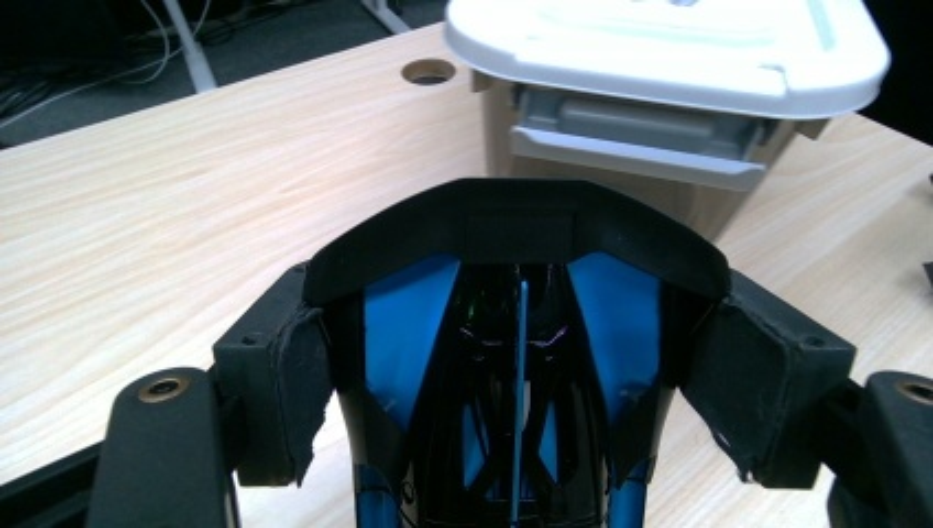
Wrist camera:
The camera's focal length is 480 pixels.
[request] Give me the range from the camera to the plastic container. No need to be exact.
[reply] 7 inches
